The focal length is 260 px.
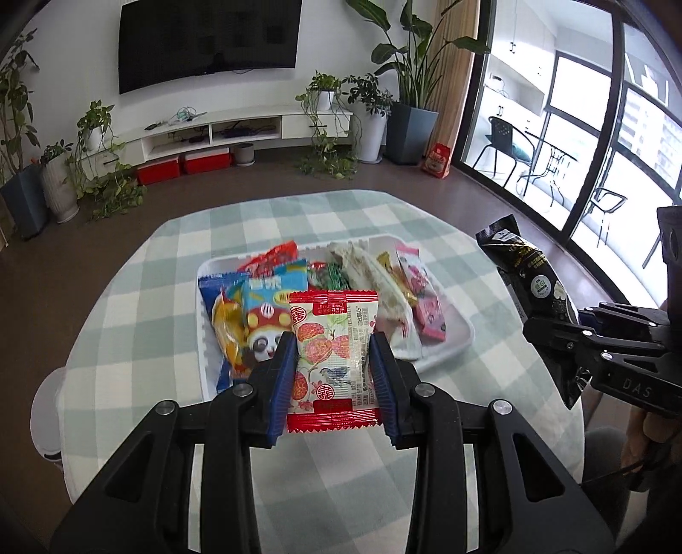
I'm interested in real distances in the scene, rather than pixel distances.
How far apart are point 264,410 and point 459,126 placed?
9.147 ft

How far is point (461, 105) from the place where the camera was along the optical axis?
75.09 inches

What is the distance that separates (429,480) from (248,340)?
182 millimetres

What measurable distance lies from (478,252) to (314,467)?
16.78 inches

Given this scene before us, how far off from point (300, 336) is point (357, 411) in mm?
40

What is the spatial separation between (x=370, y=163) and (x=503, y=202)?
51.38 inches

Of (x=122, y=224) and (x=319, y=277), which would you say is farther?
(x=122, y=224)

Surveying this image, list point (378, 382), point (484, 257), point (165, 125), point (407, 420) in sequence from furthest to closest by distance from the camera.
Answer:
point (165, 125) > point (484, 257) > point (378, 382) > point (407, 420)

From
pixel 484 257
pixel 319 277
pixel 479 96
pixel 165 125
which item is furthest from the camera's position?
pixel 479 96

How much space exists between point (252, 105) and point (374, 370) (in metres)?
2.130

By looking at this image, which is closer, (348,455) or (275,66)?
(348,455)

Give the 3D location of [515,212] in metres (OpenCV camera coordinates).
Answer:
(1.656, -0.548, 1.906)

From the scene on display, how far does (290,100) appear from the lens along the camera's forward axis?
1.745 meters

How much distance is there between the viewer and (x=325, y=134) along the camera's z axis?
5.647 feet

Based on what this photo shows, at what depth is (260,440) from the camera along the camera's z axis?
6.0 centimetres

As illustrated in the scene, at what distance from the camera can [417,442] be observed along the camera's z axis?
0.061 meters

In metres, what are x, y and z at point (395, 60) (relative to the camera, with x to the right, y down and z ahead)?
(0.533, -1.796, 1.637)

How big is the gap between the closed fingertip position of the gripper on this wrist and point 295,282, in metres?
0.112

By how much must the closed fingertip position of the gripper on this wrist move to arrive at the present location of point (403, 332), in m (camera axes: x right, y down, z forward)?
(0.069, 0.022, 0.112)

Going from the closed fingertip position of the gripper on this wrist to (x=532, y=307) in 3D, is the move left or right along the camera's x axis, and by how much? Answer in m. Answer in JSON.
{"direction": "right", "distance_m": 0.130}

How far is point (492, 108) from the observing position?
2077 millimetres

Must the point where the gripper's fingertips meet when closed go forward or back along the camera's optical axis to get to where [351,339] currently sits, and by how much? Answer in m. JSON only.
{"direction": "back", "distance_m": 0.020}

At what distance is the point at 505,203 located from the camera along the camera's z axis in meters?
2.006

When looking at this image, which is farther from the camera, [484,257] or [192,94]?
[192,94]

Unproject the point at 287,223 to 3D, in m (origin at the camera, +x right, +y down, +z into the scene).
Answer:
(-0.070, -0.079, 0.408)

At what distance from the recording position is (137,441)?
45 mm

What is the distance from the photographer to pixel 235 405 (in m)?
0.066
